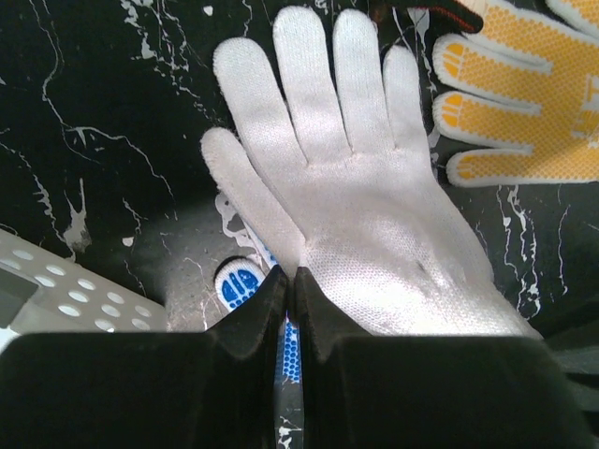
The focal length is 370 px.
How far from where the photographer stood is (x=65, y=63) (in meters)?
0.17

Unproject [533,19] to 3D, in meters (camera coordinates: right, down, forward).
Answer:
(0.151, -0.131, 0.227)

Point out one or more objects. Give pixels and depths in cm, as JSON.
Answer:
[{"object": "yellow-dotted glove", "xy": [524, 112], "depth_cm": 24.3}]

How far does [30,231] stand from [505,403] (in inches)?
8.42

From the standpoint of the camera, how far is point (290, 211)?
6.52 inches

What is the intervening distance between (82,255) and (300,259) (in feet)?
0.40

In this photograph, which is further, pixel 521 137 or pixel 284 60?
pixel 521 137

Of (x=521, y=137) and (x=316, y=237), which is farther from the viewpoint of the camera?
(x=521, y=137)

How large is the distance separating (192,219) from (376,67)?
132 mm

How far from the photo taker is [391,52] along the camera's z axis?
20.7 cm

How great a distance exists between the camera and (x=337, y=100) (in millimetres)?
198

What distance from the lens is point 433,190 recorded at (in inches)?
7.89

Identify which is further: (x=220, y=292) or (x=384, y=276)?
(x=220, y=292)

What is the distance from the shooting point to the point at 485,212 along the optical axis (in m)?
0.26

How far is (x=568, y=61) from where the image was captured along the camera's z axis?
24.4cm

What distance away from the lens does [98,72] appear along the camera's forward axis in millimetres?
175

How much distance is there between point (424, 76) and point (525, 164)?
0.10 m

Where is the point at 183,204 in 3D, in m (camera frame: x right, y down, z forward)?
(-0.059, -0.013, 0.201)
